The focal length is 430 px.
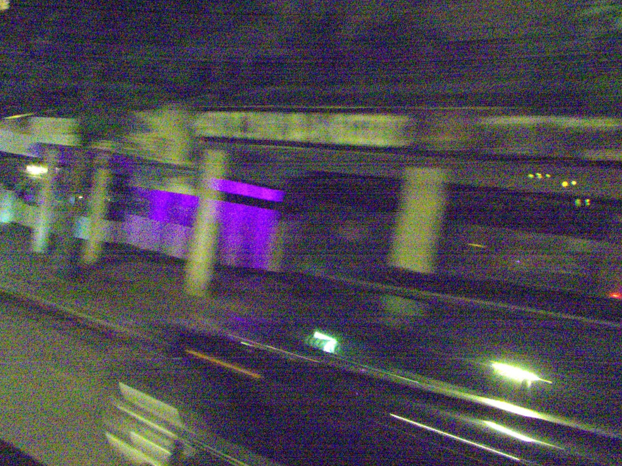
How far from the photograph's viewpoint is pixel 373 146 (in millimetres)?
6095

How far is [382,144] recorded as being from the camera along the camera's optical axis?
594cm

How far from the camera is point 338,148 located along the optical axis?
21.0ft

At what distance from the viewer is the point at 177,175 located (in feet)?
37.0

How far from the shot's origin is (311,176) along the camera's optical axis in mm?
9099

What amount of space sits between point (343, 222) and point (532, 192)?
3412 mm

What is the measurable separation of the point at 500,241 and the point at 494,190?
828 millimetres

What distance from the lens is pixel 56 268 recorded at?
894cm

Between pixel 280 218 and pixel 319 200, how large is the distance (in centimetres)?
294

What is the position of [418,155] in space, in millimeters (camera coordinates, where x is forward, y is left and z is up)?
(5770, -1446, 997)

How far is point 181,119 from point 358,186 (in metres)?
4.76

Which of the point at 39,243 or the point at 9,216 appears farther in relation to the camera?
the point at 9,216

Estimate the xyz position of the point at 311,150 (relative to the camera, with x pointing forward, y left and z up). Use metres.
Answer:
(6.73, -0.01, 1.25)

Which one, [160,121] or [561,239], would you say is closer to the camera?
[561,239]

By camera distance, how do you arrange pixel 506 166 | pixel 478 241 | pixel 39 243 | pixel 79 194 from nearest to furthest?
pixel 506 166 → pixel 478 241 → pixel 79 194 → pixel 39 243

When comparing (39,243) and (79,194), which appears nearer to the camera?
(79,194)

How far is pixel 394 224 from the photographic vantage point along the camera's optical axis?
26.6 feet

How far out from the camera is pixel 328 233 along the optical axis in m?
8.84

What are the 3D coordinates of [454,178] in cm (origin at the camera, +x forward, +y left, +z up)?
(751, -250, 91)

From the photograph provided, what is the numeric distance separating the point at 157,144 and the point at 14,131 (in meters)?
6.13

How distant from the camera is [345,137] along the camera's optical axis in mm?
6263

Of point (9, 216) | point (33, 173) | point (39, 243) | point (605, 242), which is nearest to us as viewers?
point (605, 242)

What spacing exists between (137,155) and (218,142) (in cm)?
334
